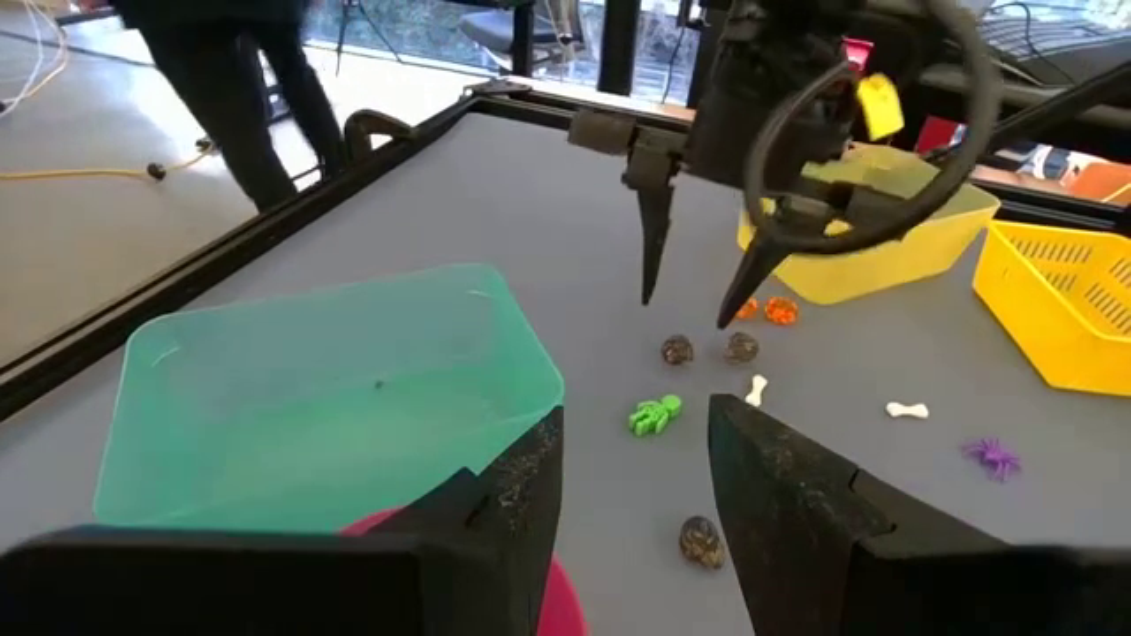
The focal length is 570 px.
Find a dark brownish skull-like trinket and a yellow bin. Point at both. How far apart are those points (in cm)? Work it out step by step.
Dark brownish skull-like trinket: at (700, 541), depth ≈ 26.8 cm
Yellow bin: at (1062, 327), depth ≈ 37.5 cm
Offset in the image plane ≈ 28.3 cm
Depth offset = 37.5 − 26.8 = 10.7 cm
Total distance = √(offset in the image plane² + depth offset²) = √(28.3² + 10.7²) = 30.3 cm
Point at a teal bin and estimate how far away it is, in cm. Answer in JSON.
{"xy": [311, 403], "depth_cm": 33.1}
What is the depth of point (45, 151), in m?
2.32
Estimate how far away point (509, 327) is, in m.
0.32
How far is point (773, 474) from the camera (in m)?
0.08
